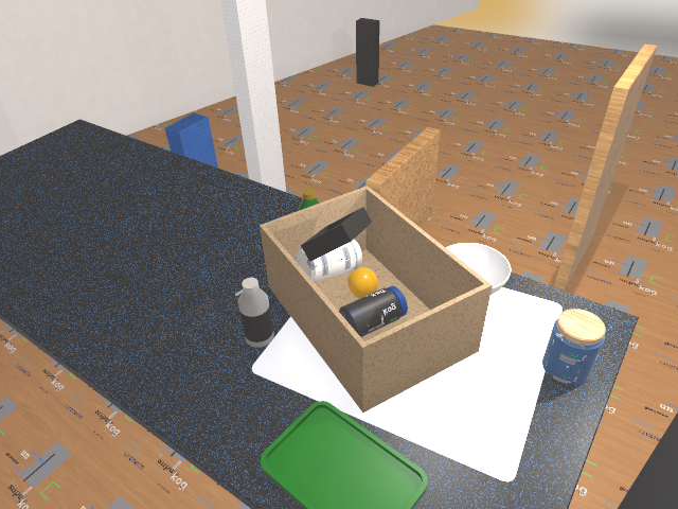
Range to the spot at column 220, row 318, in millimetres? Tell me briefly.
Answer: Around 1118mm.
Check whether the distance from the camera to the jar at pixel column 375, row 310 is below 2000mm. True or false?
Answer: true
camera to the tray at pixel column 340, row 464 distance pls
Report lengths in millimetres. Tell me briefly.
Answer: About 858mm from the camera.
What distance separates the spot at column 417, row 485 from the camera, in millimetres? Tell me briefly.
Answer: Maybe 831mm.
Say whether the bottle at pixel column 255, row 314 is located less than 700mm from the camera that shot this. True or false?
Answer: false
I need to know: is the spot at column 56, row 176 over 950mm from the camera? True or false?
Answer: true
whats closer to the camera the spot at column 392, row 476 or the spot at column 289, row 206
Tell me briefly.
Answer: It looks like the spot at column 392, row 476 is nearer.
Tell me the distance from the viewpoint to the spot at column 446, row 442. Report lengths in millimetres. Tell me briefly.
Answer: 888mm from the camera.
